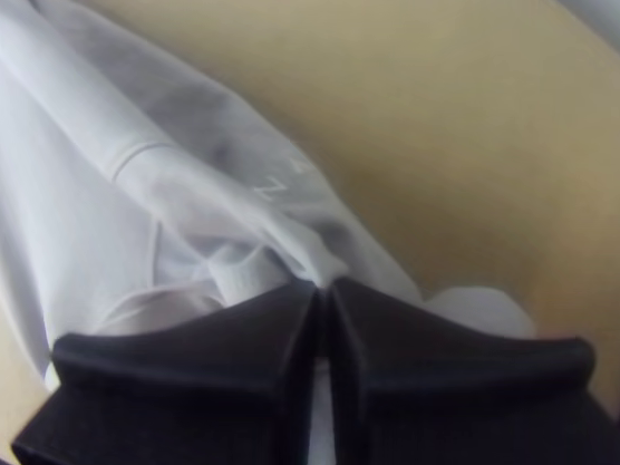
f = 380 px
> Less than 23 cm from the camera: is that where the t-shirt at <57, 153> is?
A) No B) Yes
B) Yes
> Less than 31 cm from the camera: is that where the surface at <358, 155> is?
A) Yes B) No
A) Yes
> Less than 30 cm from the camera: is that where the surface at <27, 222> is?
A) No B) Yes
B) Yes
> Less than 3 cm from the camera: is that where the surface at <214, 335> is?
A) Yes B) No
B) No
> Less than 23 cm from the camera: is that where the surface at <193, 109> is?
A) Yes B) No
A) Yes
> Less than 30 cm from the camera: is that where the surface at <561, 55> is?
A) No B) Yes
B) Yes
